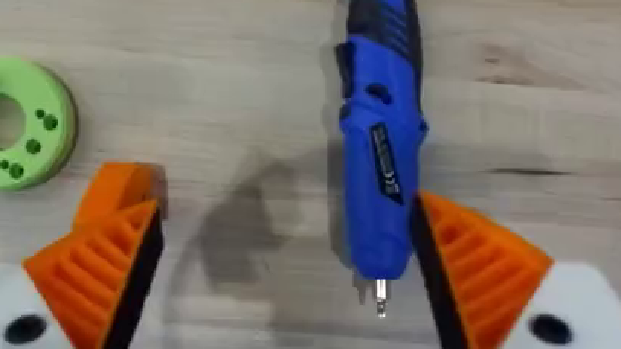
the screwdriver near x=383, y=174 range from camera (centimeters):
34
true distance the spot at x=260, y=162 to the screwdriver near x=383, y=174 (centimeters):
9
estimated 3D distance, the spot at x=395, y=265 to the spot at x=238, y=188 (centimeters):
12
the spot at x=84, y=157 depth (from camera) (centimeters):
37
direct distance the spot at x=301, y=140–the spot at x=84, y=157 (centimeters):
15
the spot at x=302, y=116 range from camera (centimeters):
38
